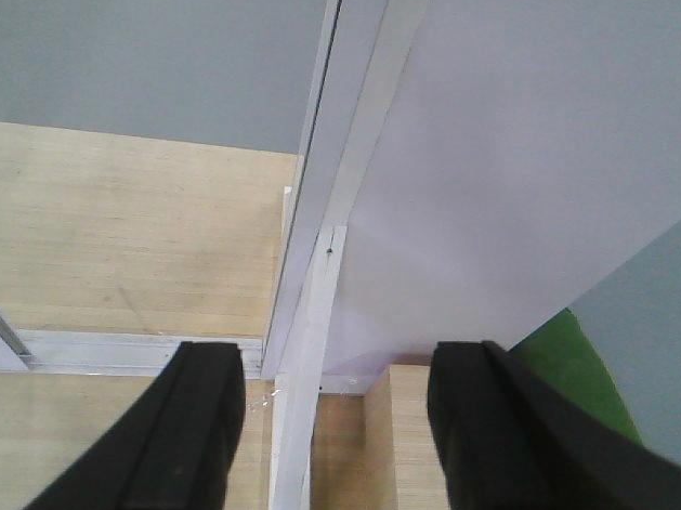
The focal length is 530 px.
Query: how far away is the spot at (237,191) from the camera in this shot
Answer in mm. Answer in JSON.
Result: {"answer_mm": 1274}
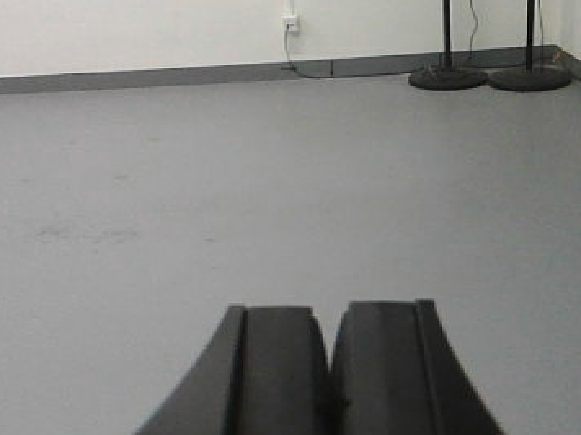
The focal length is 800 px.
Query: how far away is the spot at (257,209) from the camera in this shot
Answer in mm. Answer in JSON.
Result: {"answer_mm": 2571}
